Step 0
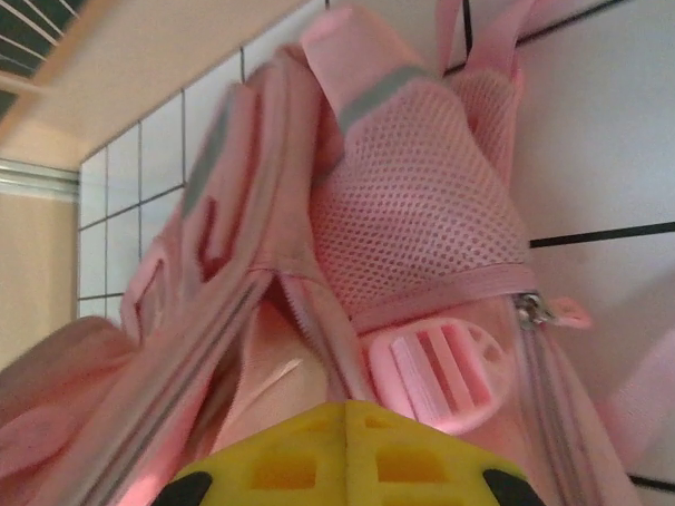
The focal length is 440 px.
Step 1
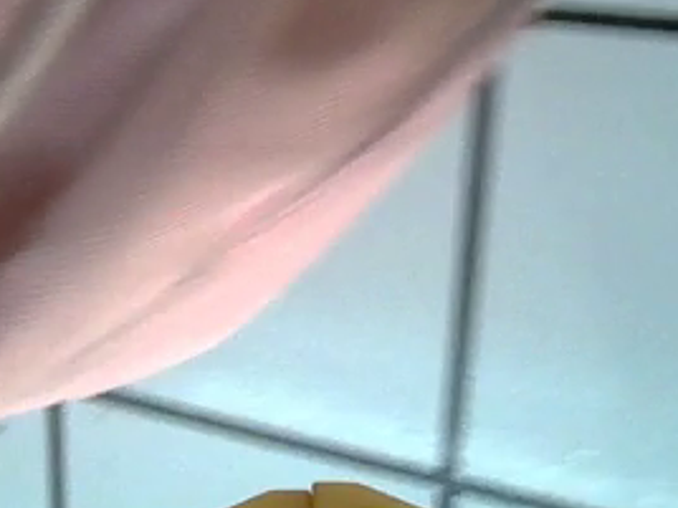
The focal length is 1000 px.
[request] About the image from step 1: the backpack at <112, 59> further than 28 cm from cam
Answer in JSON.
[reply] {"result": false}
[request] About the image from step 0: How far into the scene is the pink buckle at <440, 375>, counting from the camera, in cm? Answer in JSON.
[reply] {"result_cm": 15}
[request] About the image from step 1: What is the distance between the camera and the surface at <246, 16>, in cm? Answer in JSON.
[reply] {"result_cm": 13}
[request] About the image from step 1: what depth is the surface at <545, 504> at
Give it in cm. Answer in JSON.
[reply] {"result_cm": 21}
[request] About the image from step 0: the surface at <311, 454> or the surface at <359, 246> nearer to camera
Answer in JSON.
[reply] {"result": "surface at <311, 454>"}
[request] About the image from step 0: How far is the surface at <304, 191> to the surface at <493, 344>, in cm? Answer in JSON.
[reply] {"result_cm": 10}
